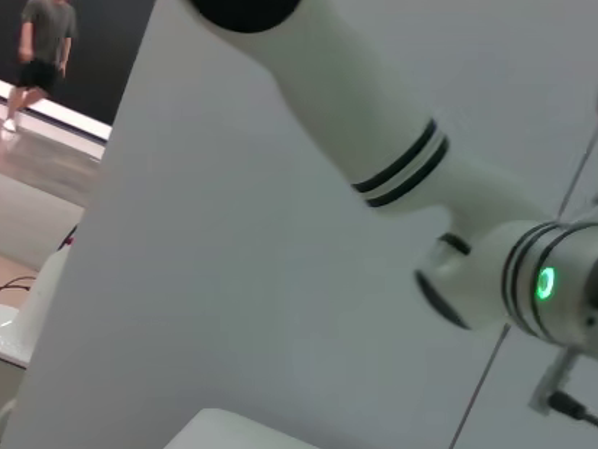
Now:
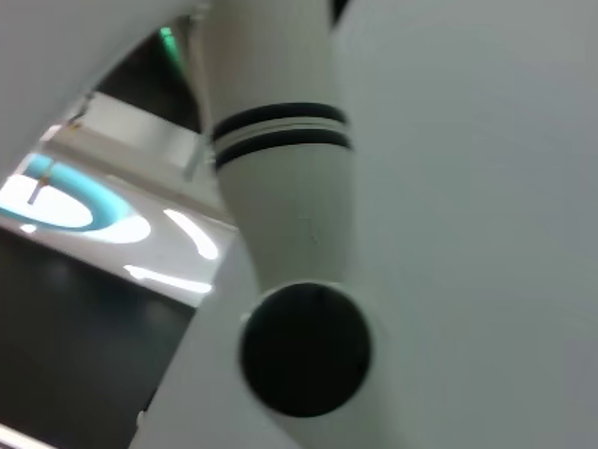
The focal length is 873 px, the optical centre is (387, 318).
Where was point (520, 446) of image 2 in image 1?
[520, 78]
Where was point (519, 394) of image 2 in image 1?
[522, 22]
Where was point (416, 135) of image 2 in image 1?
out of view
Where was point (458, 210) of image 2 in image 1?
out of view
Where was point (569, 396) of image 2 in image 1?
[574, 23]
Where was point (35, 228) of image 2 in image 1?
out of view
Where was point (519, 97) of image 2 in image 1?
out of view
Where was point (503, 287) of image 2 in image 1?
out of view
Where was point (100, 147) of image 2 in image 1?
out of view
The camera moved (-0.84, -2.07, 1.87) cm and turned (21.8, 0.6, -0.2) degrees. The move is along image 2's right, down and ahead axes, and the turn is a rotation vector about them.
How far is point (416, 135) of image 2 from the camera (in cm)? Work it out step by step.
Match in image 1: out of view, so can't triangulate
Depth by eye: about 76.5 cm
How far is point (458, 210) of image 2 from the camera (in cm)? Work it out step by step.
Match in image 1: out of view, so can't triangulate
Depth by eye: about 74.8 cm
